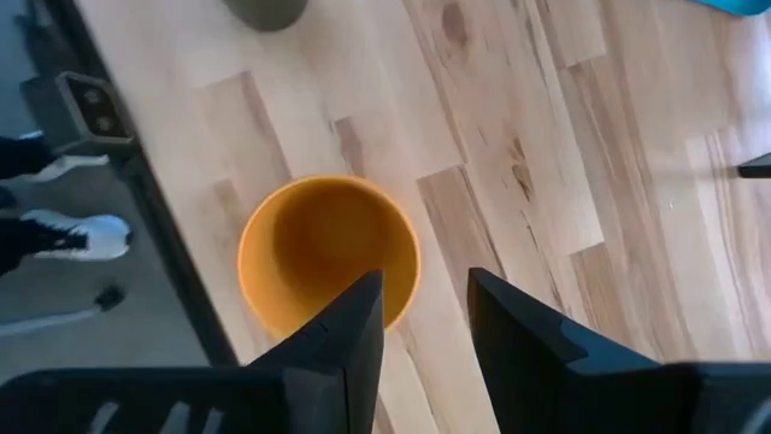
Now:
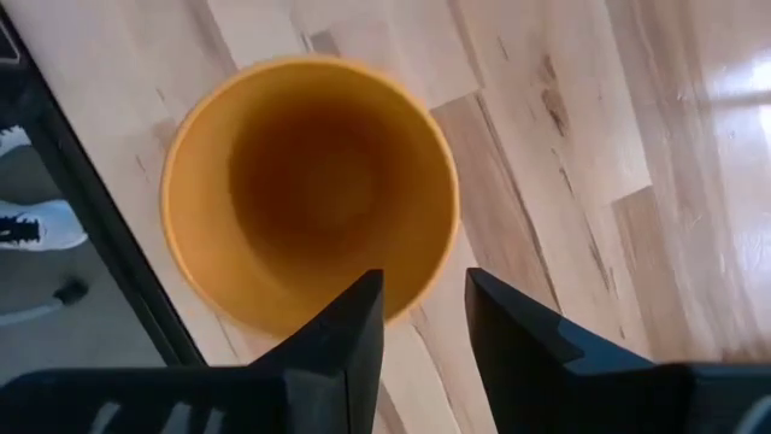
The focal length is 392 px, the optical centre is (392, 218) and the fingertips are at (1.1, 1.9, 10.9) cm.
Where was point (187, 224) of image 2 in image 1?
[249, 267]
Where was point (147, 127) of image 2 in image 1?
[210, 183]
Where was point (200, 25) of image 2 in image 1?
[255, 116]
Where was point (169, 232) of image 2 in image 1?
[239, 275]
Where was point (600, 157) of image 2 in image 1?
[560, 218]
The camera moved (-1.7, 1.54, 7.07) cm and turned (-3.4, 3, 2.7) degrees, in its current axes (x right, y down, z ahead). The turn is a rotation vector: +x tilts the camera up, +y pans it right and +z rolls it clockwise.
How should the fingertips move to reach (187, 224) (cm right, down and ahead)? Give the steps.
In image 1: (249, 267)
Lens distortion: small
Corrected for the turn = (249, 267) rotated by (3.4, -3, -2.7) degrees = (228, 252)
Disparity in x = 228 - 187 = 41 px
Pixels from centre = 228 - 392 = -164 px
Depth = (focal length * move right - pixels from centre * move ahead) / disparity = (392 * (-1.7) - (-164) * 7.07) / 41 = (-666.4 - (-1159.48)) / 41 = 493.08 / 41 = 12.0 cm
Right of the camera = (x - centre x) * depth / focal length = (187 - 392) * 12.0 / 392 = -6.3 cm
Down from the camera = (y - centre y) * depth / focal length = (224 - 218) * 12.0 / 392 = 0.2 cm
From the fingertips = (right, down, depth) - fingertips = (-6.3, 0.2, 12.0) - (1.1, 1.9, 10.9) = (-7.4, -1.7, 1.1) cm
Would the fingertips close on that exact spot? no
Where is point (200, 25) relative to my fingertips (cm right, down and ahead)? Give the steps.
In image 1: (255, 116)
Lens distortion: small
Corrected for the turn = (255, 116) rotated by (3.4, -3, -2.7) degrees = (223, 96)
Disparity in y = 96 - 25 = 71 px
Pixels from centre = 96 - 218 = -122 px
Depth = (focal length * move down - pixels from centre * move ahead) / disparity = (392 * 1.54 - (-122) * 7.07) / 71 = (603.68 - (-862.54)) / 71 = 1466.22 / 71 = 20.7 cm
Right of the camera: about -10.3 cm
Down from the camera: about -10.3 cm
From the fingertips = (right, down, depth) - fingertips = (-10.3, -10.3, 20.7) - (1.1, 1.9, 10.9) = (-11.4, -12.2, 9.8) cm
Would the fingertips close on that exact spot? no
